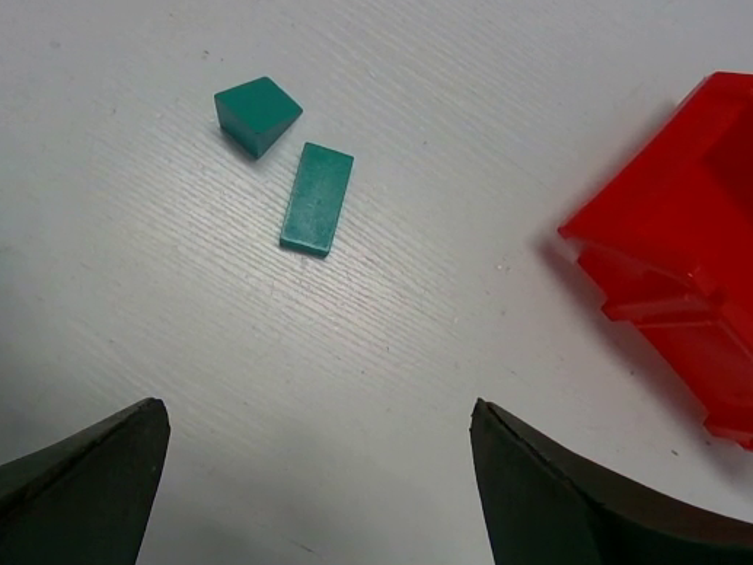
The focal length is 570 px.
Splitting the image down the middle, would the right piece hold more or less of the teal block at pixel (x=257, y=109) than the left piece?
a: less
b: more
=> a
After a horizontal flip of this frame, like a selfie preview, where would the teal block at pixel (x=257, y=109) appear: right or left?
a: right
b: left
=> a
